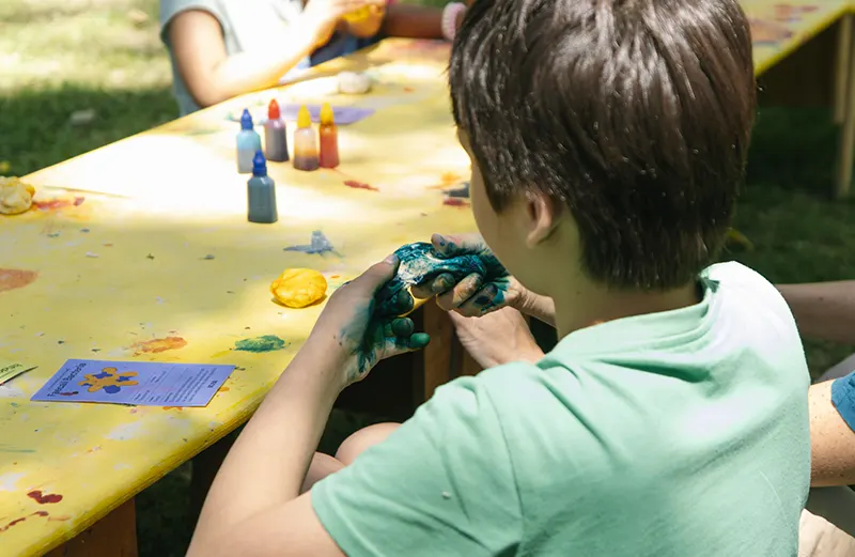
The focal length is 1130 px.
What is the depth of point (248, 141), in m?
2.541
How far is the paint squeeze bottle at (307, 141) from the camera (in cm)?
259.4
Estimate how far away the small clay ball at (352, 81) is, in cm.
328.5
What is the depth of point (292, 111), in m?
3.027
